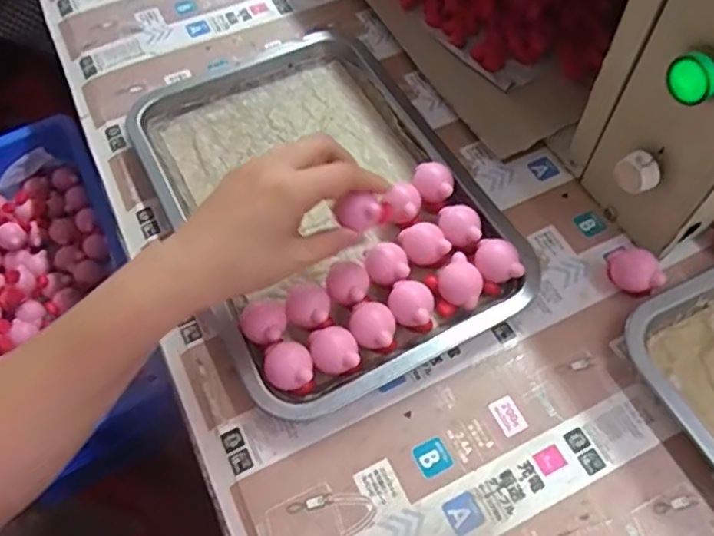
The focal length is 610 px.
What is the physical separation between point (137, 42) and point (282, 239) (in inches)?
13.14

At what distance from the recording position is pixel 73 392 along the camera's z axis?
32.2 cm

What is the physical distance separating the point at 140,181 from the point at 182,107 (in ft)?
0.240

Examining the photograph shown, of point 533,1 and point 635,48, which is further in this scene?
point 533,1

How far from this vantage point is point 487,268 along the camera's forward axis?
1.348 ft

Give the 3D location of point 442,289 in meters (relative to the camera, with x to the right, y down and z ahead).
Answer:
(0.058, 0.014, 0.409)

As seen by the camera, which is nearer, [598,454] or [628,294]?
[598,454]

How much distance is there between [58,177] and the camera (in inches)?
27.73

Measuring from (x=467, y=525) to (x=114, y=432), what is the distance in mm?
341

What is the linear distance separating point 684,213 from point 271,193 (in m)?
0.264

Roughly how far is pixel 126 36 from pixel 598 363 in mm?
491

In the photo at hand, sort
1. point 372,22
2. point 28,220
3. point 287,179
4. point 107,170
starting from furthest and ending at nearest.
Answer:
point 28,220 > point 372,22 > point 107,170 > point 287,179

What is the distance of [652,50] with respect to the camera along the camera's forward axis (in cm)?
35.9

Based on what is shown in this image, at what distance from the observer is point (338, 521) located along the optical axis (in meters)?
0.357

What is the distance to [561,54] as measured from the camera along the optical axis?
0.507 meters

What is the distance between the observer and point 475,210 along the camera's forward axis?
43.1cm

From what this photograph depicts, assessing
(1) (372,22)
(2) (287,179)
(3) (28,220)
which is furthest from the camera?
(3) (28,220)

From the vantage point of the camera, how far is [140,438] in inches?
22.63

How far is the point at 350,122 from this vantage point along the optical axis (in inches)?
20.01

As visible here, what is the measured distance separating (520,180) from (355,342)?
0.197 metres

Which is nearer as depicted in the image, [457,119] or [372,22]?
[457,119]

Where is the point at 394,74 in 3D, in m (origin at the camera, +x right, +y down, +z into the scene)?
(0.032, -0.169, 0.530)

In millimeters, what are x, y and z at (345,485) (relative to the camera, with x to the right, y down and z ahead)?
(-7, 131, 367)
